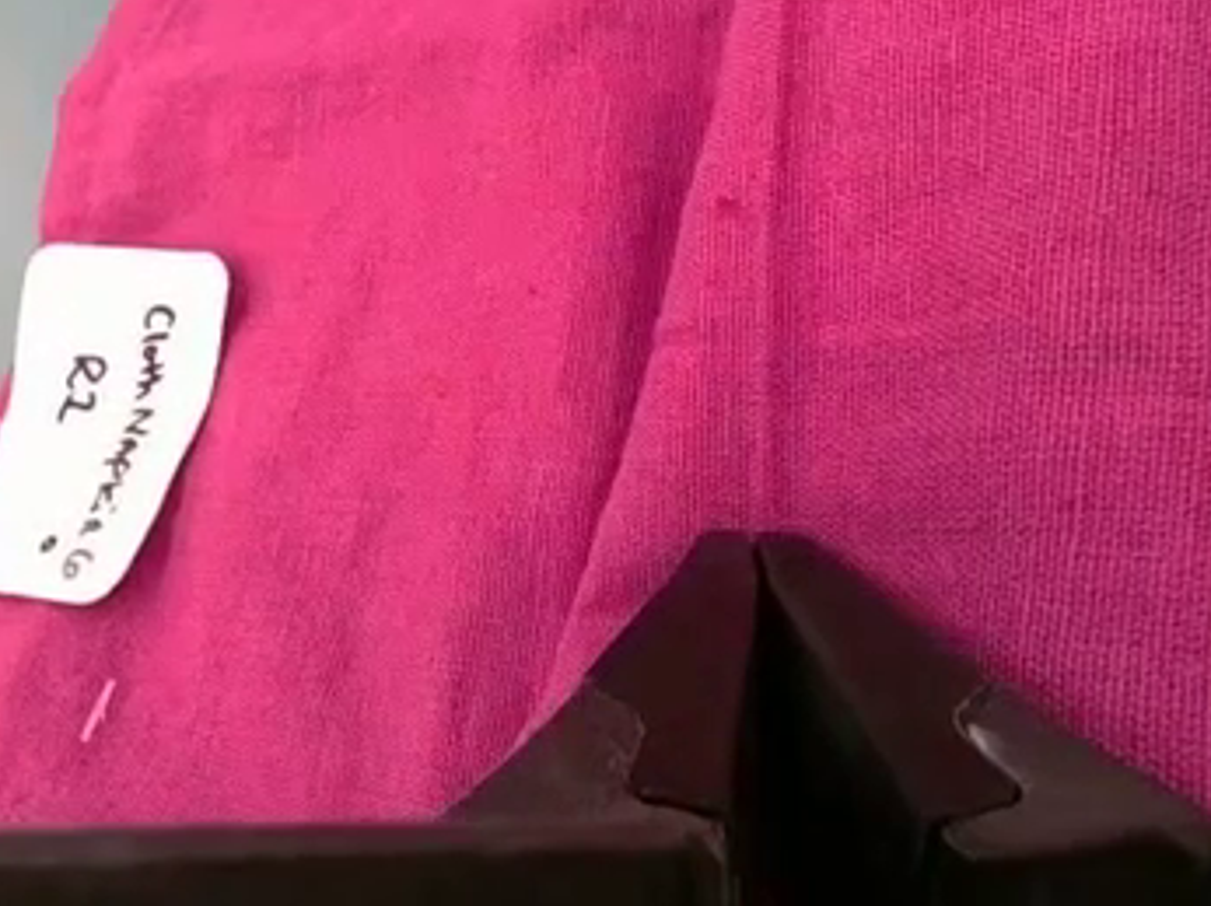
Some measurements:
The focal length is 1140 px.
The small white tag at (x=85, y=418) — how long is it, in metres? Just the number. 0.051
